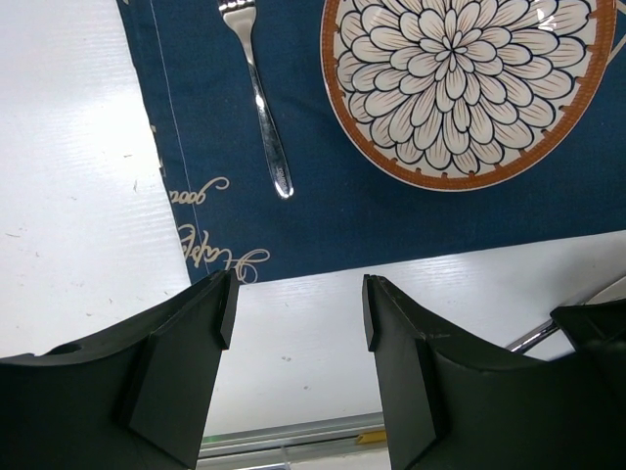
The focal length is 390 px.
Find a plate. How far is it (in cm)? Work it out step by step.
Location: (455, 93)
Endpoints: (329, 95), (593, 95)
Size in the image = 593 − 329 = 264 px
Actual size ≈ 19.4 cm
Distance = focal length × actual size ÷ size in the image = 390 × 19.4 ÷ 264 = 28.7 cm
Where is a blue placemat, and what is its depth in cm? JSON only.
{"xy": [350, 215], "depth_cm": 33.3}
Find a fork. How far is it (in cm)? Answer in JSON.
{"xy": [238, 14], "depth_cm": 28.1}
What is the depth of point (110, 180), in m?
0.316
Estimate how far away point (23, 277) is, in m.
0.340
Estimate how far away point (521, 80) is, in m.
0.298
